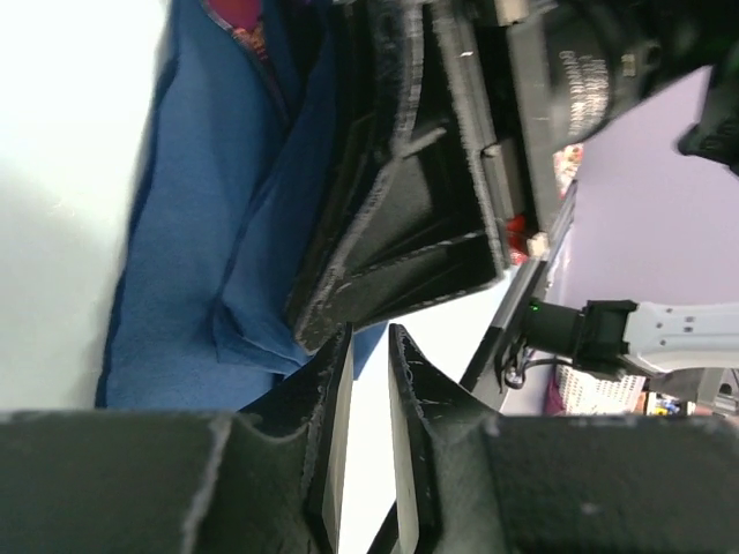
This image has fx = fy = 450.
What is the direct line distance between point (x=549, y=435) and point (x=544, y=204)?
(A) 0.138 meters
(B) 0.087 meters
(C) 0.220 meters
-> (A) 0.138 meters
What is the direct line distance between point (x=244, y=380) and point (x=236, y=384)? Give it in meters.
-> 0.004 meters
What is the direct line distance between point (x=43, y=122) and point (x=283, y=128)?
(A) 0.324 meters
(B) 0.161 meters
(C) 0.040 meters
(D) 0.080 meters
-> (D) 0.080 meters
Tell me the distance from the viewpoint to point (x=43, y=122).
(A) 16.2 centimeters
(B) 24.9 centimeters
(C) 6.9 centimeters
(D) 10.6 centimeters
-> (D) 10.6 centimeters
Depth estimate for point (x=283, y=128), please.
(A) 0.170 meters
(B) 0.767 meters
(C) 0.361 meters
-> (A) 0.170 meters
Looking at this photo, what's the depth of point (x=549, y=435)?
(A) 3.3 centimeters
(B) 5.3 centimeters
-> (A) 3.3 centimeters
